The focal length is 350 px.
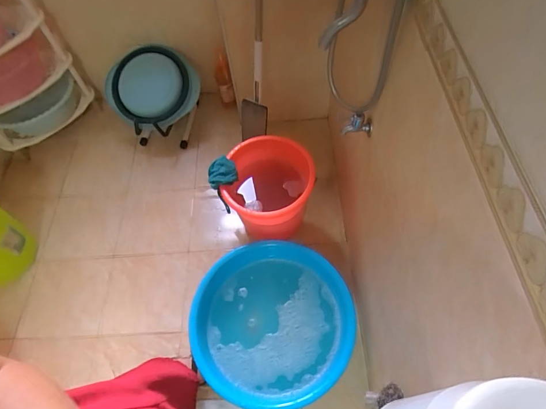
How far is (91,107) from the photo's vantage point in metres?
1.671

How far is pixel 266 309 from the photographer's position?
3.725ft

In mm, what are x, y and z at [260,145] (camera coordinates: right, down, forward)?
(-44, -212, 1243)

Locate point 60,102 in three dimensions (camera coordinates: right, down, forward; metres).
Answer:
(-0.894, -0.430, 1.462)

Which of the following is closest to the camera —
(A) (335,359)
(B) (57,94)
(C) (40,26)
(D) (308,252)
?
(A) (335,359)

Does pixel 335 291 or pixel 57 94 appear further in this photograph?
pixel 57 94

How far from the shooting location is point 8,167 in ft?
5.157

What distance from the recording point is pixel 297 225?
4.443 ft

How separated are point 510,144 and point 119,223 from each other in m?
1.412

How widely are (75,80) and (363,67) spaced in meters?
1.208

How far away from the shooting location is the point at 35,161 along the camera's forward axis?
1.618 metres

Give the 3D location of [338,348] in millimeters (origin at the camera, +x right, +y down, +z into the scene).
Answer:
(201, 441, 1056)

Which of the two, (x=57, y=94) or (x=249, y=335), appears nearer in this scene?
(x=249, y=335)

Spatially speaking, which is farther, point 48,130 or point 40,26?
point 48,130

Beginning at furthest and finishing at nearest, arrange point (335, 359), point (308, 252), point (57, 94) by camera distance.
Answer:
point (57, 94), point (308, 252), point (335, 359)

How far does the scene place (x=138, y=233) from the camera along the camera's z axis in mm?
1419

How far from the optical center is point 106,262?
135.5 centimetres

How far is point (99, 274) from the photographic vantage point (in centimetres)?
132.6

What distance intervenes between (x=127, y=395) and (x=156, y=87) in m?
1.175

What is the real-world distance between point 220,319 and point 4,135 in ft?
3.967

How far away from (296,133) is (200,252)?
74.0cm

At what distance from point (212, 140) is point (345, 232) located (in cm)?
79.5

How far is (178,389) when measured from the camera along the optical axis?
2.992 feet
